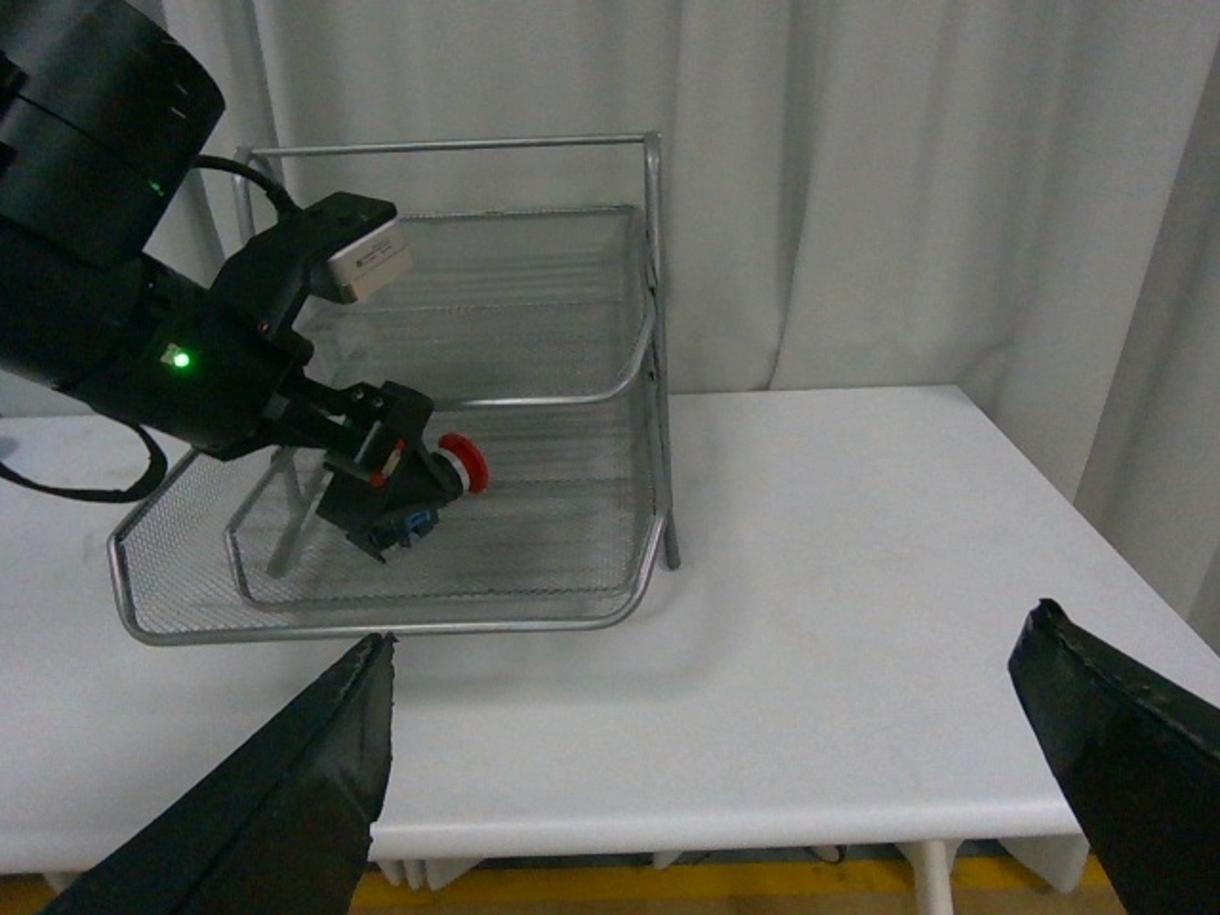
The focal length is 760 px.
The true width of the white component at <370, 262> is two centimetres.
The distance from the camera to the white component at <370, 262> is thirty centimetres.
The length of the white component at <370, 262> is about three centimetres.
